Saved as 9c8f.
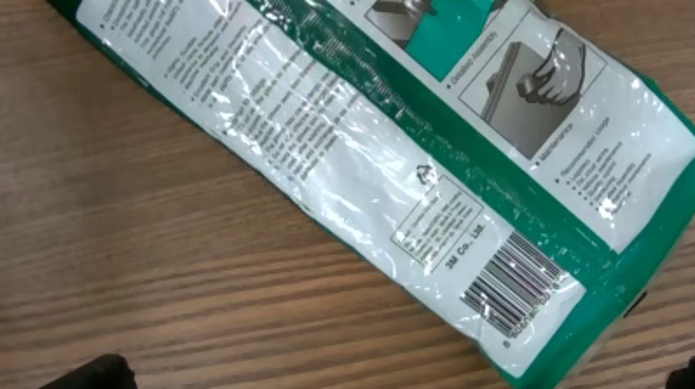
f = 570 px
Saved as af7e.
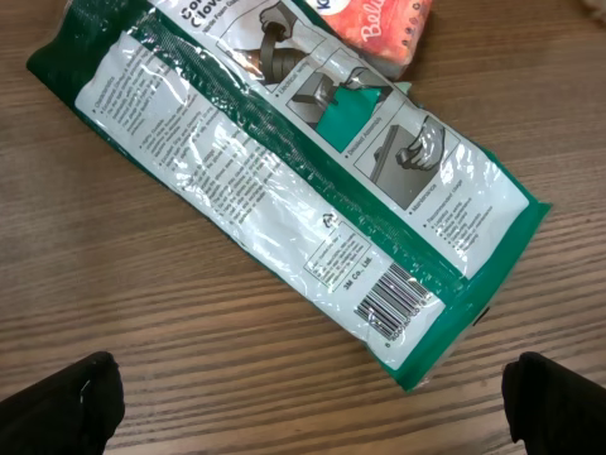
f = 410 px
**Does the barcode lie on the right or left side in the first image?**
Right.

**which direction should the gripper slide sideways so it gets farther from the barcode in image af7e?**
Left.

